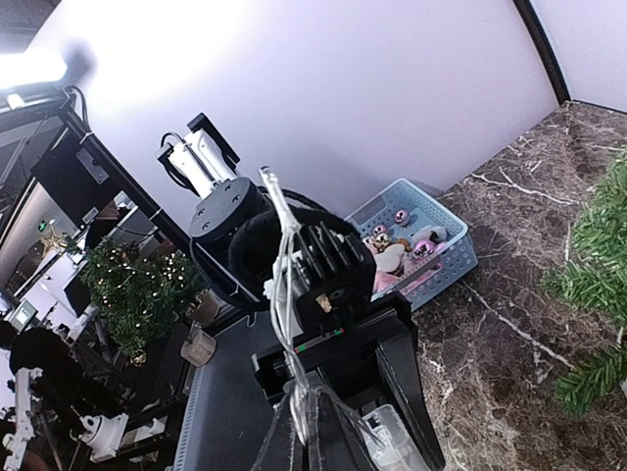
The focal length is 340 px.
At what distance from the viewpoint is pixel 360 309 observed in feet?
0.61

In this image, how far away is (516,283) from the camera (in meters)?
0.42

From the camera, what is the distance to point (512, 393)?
314mm

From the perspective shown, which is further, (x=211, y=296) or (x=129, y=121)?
(x=211, y=296)

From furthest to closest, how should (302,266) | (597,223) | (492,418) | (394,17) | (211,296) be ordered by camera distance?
(211,296)
(394,17)
(492,418)
(597,223)
(302,266)

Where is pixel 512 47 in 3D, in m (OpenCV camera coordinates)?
(0.500, -0.453, 0.612)

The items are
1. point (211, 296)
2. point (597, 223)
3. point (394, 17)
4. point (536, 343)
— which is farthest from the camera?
point (211, 296)

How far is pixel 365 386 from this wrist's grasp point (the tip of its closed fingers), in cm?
12.1

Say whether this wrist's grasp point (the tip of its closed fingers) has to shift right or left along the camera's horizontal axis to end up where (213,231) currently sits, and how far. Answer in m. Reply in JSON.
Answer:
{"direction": "left", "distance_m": 0.058}

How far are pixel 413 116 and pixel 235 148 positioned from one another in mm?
399

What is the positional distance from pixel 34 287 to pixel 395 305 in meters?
3.69

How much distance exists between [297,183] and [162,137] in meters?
0.32

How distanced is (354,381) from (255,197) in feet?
0.44

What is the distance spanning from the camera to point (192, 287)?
922 mm

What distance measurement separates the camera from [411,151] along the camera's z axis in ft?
2.37

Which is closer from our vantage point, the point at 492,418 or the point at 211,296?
the point at 492,418

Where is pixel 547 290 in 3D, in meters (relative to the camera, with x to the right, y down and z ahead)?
(0.334, 0.075, 0.375)

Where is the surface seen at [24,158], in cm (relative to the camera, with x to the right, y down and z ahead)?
(-340.4, -94.3, 301.1)

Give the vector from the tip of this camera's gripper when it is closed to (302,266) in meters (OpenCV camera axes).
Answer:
(-0.001, -0.041, 0.031)

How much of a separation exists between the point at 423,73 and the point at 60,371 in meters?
2.83

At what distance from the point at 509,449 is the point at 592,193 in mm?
420

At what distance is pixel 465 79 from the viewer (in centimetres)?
65.0

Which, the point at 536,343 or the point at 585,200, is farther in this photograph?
the point at 585,200

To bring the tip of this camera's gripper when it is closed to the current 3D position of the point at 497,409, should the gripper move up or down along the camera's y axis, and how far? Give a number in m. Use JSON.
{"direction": "down", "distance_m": 0.150}

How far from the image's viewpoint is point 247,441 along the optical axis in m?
0.52

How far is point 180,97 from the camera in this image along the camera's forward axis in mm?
641

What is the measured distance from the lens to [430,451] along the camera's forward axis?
0.431 ft
